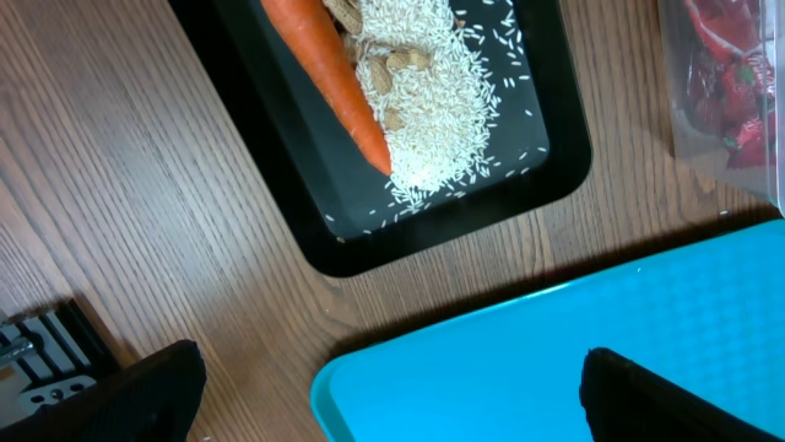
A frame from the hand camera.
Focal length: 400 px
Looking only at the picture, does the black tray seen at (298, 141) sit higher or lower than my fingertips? Higher.
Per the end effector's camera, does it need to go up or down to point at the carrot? Up.
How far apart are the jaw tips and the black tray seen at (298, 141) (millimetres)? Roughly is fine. 203 mm.
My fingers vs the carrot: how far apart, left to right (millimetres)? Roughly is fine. Left: 50 mm.
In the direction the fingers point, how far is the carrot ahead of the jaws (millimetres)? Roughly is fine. 171 mm.
